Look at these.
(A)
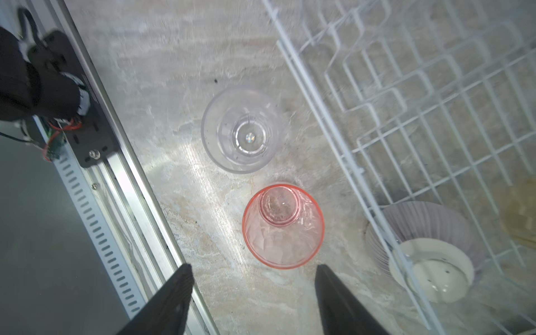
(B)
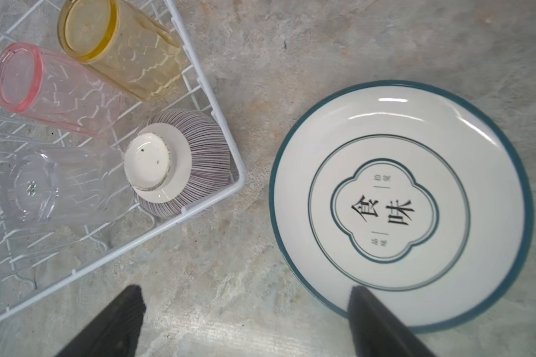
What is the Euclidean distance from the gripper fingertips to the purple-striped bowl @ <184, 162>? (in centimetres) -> 15.1 cm
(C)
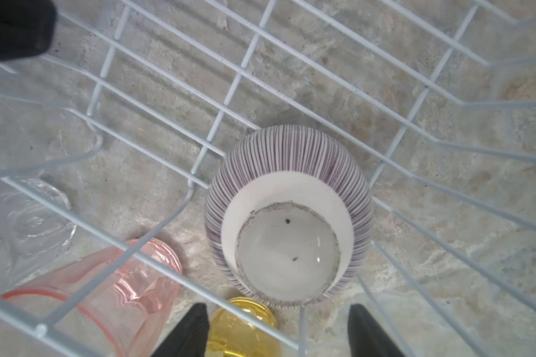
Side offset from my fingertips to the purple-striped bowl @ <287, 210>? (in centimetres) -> 0.6 cm right
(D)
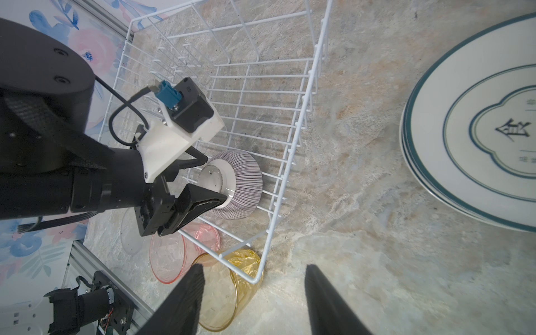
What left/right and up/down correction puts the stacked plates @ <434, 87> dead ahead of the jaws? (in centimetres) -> 19.3 cm right, 6.9 cm up
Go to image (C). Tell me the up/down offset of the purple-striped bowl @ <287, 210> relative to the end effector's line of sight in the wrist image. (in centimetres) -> 2.7 cm up
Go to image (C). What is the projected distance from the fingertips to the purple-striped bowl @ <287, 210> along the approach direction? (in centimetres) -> 2.9 cm
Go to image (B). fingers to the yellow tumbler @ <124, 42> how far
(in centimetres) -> 21.7 cm
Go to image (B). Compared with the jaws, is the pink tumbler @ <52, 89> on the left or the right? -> left
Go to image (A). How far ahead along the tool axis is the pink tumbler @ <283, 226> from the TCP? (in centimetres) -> 15.3 cm
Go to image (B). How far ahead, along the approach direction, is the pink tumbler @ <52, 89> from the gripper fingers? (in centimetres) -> 18.5 cm
